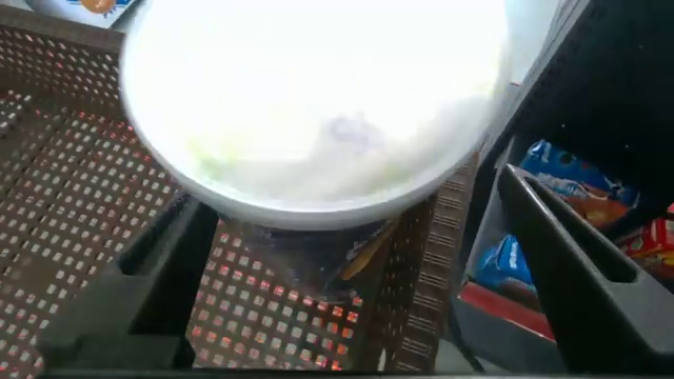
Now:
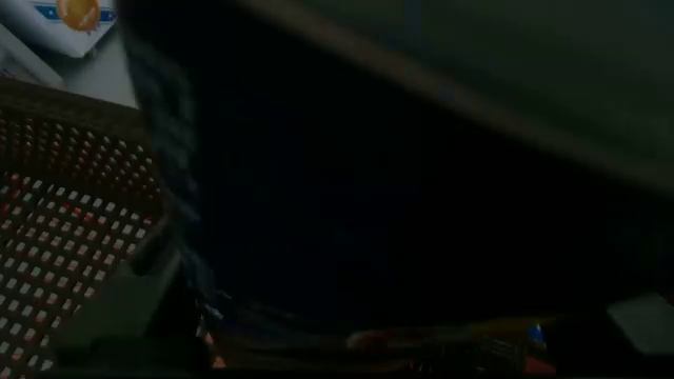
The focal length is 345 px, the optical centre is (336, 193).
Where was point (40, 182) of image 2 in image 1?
[103, 120]
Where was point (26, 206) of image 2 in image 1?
[93, 138]
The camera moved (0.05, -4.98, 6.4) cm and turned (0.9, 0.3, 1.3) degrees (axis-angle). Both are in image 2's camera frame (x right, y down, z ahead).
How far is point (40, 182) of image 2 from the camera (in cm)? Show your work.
Match in image 1: (103, 120)
Lens distortion: small
With the camera's turn undone = (103, 120) rotated by (-0.9, -0.3, -1.3) degrees = (100, 131)
Disparity in x = 100 - 40 = 60 px
Pixels from centre = 100 - 336 = -236 px
Depth = (focal length × move right - pixels from centre × move ahead) / disparity = (345 × 0.05 - (-236) × 6.4) / 60 = (17.25 - (-1510.4)) / 60 = 1527.65 / 60 = 25.5 cm
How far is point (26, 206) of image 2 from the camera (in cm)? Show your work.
Match in image 1: (93, 138)
Lens distortion: small
With the camera's turn undone = (93, 138) rotated by (-0.9, -0.3, -1.3) degrees = (90, 149)
Disparity in x = 90 - 26 = 64 px
Pixels from centre = 90 - 336 = -246 px
Depth = (focal length × move right - pixels from centre × move ahead) / disparity = (345 × 0.05 - (-246) × 6.4) / 64 = (17.25 - (-1574.4)) / 64 = 1591.65 / 64 = 24.9 cm
